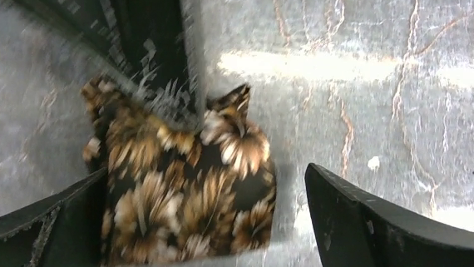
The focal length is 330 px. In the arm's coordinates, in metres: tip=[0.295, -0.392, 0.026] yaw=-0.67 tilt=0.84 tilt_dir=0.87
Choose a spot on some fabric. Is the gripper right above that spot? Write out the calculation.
Fabric: pixel (190, 196)
Where the gripper would land: (211, 174)
Offset right in the picture ~ -0.007 m
Offset up in the picture ~ -0.002 m
Picture right, in the arm's axes = (cos(yaw), sin(yaw)) = (cos(-0.67), sin(-0.67)) = (0.784, -0.621)
Picture up, in the arm's axes = (-sin(yaw), cos(yaw)) = (0.621, 0.784)
Move = offset right * picture right + offset up * picture up = -0.007 * (0.784, -0.621) + (-0.002) * (0.621, 0.784) = (-0.007, 0.003) m
New position = tip + move = (0.295, -0.392) + (-0.007, 0.003) = (0.288, -0.389) m
Distance to move = sqrt((-0.007)**2 + 0.003**2) = 0.008 m
Lined up (within 0.02 m)? 0.008 < 0.02, so yes
